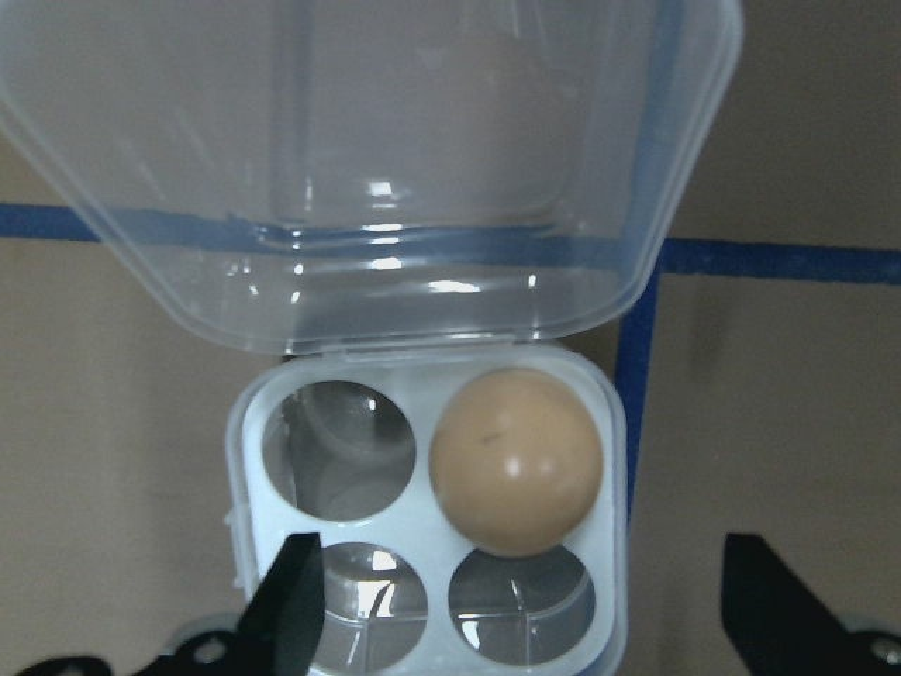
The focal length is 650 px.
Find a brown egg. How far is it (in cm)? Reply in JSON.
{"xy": [517, 457], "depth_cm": 13.8}
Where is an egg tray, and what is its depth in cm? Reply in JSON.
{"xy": [432, 562], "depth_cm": 17.3}
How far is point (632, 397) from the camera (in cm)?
19.7
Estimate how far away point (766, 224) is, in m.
0.187
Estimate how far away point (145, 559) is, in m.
0.211
